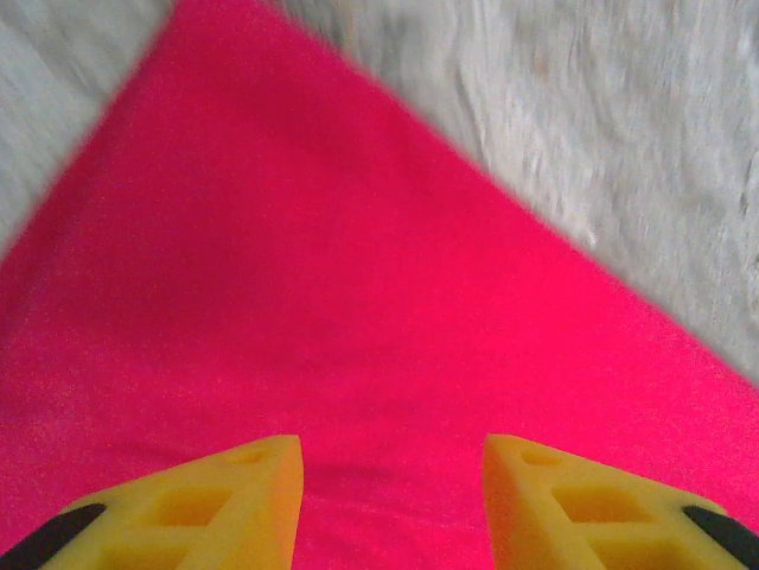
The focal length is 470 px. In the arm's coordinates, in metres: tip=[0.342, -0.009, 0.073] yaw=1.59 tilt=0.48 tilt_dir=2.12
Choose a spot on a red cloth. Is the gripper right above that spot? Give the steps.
Red cloth: pixel (262, 258)
Spot straight below the gripper: (314, 363)
Error right in the picture ≈ -0.014 m
Error up in the picture ≈ 0.034 m
Picture right, in the arm's axes = (cos(yaw), sin(yaw)) = (cos(1.59), sin(1.59)) = (-0.019, 1.000)
Picture up, in the arm's axes = (-sin(yaw), cos(yaw)) = (-1.000, -0.019)
Move = error right × picture right + error up × picture up = -0.014 × (-0.019, 1.000) + 0.034 × (-1.000, -0.019) = (-0.034, -0.015) m
New position = tip + move = (0.342, -0.009) + (-0.034, -0.015) = (0.308, -0.024) m
Length of the move = √((-0.034)² + (-0.015)²) = 0.037 m
Lined up (within 0.02 m)? 0.037 ≥ 0.02, so no
